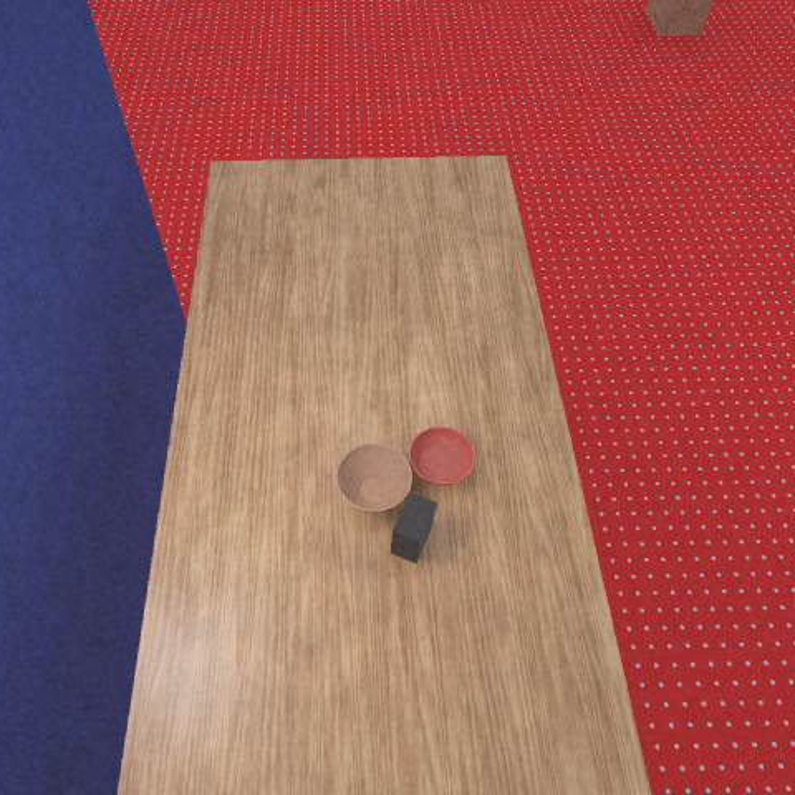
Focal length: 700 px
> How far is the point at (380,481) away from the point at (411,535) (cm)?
approximately 15.6 cm
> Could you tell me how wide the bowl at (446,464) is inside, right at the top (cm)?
approximately 10.0 cm
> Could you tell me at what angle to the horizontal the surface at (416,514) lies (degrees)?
approximately 0°
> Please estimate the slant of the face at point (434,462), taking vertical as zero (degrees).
approximately 90°
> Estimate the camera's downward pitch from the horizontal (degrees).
approximately 55°
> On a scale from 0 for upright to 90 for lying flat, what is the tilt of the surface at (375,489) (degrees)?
approximately 89°
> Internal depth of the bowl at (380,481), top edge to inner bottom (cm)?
approximately 4.7 cm
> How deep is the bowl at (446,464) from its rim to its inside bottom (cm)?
approximately 3.0 cm
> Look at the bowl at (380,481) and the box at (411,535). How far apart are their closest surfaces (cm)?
approximately 0.9 cm
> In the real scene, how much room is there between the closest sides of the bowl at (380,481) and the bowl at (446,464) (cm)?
approximately 1.0 cm
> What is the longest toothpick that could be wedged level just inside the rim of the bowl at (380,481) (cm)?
approximately 11.3 cm
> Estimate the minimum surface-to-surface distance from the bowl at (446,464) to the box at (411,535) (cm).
approximately 5.2 cm
